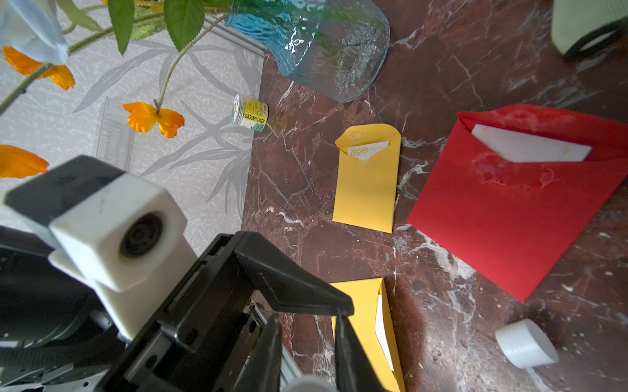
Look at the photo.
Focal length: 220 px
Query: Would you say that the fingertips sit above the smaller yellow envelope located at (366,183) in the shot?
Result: no
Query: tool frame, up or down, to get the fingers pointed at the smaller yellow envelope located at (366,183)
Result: down
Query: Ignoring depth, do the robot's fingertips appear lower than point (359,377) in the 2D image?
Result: no
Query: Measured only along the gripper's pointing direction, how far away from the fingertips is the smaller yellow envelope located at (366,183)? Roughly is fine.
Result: 22 cm
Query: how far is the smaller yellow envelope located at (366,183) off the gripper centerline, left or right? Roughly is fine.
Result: 8 cm right
